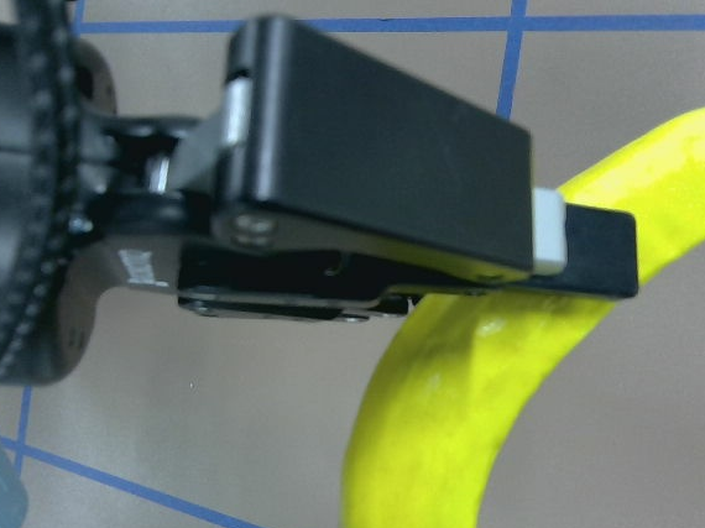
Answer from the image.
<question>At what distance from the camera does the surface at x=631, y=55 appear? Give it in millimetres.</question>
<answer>About 362 millimetres.</answer>
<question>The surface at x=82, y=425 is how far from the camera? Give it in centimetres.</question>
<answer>The surface at x=82, y=425 sits about 52 centimetres away.</answer>
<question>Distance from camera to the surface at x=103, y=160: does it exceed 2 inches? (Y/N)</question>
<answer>Y</answer>
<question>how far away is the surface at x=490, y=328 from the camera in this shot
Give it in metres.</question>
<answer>Roughly 0.12 metres from the viewpoint.</answer>
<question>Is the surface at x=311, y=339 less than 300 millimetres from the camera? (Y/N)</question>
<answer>N</answer>
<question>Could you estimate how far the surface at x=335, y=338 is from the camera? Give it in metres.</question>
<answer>I'd say 0.43 metres.</answer>
